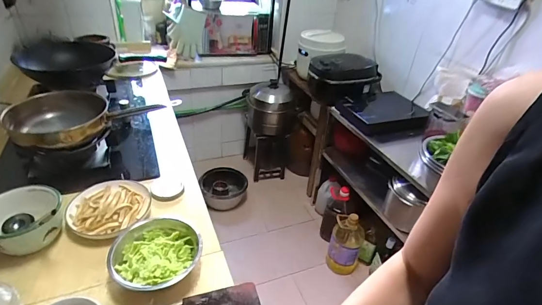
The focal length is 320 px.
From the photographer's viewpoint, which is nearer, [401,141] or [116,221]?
[116,221]

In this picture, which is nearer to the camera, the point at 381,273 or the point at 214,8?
the point at 381,273

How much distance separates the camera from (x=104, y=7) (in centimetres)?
145.0

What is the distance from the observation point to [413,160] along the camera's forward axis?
1.394 meters

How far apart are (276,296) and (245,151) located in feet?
3.241

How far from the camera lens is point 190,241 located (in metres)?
0.676

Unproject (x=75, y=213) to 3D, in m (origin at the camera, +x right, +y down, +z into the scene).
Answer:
(-0.456, 0.143, 0.738)

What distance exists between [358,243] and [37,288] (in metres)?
1.283

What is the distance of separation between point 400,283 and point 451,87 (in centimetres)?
109.7

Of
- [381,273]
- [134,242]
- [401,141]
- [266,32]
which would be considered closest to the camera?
[381,273]

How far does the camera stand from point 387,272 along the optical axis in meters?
0.402

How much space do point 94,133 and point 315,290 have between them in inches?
47.16

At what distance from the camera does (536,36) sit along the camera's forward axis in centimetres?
101.6

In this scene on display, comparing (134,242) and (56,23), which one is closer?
(134,242)

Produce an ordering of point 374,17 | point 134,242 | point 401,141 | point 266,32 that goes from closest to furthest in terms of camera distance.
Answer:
point 134,242 < point 401,141 < point 374,17 < point 266,32

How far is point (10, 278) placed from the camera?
0.601 metres

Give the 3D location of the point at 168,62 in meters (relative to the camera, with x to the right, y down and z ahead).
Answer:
(-0.540, -0.476, 1.673)

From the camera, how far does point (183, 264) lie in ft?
2.102

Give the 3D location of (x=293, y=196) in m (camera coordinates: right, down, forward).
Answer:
(0.145, 0.288, 2.074)

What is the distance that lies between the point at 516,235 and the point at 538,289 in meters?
0.033

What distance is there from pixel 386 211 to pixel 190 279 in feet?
3.046

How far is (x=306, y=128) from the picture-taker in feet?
6.075

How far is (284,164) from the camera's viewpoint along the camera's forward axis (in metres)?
2.019
